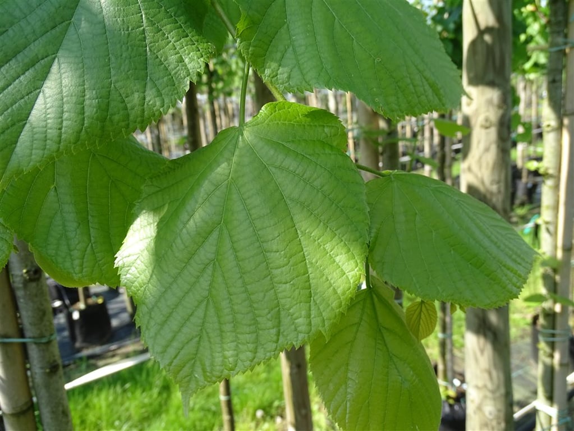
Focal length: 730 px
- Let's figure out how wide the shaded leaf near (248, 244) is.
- 10.7cm
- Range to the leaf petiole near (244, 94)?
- 35.5cm
